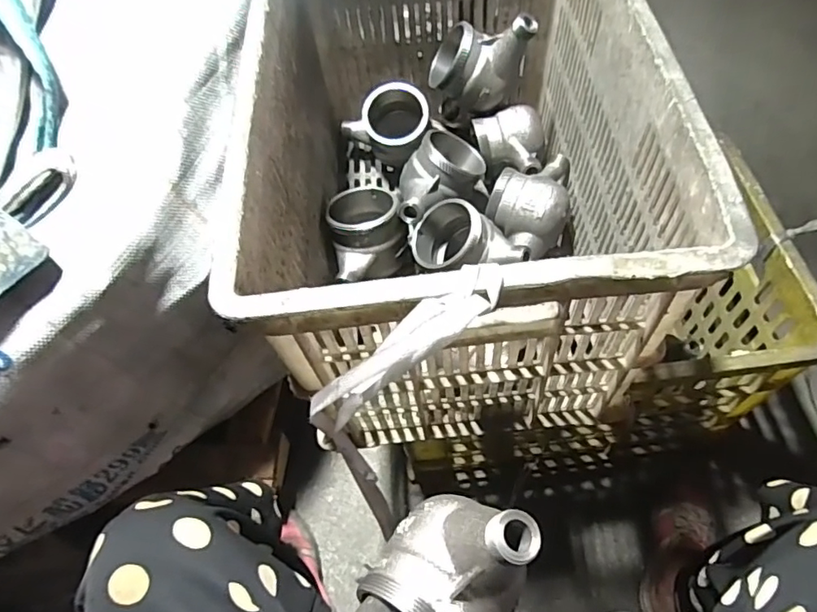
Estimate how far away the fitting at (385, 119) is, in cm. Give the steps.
Edges: (415, 86), (370, 149)
Actual span ≈ 10.0 cm
Span in the image = √((415 - 370)² + (149 - 86)²) = 77 px
Focal length ≈ 530 px
Depth = focal length · actual span / span in the image = 530 · 10.0 / 77 = 68.8 cm
